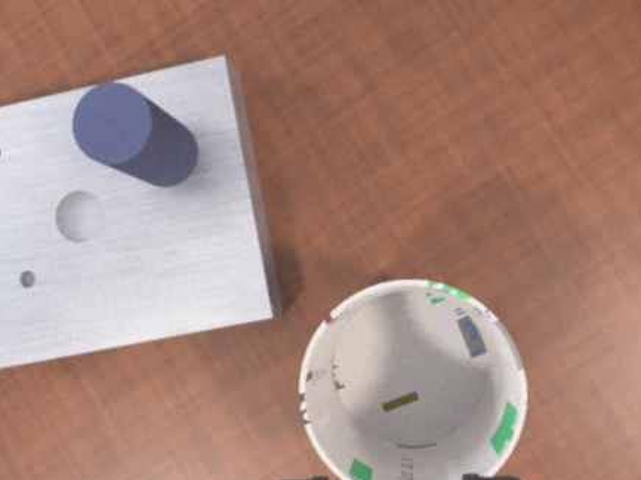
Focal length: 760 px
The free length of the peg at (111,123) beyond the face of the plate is 6.3 cm.
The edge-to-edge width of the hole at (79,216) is 2.4 cm.
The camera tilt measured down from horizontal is 82°.
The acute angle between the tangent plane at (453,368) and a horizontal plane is 0°.
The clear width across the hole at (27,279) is 0.8 cm.
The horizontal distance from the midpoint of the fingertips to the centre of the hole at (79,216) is 16.0 cm.
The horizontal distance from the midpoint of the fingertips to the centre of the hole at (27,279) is 17.5 cm.
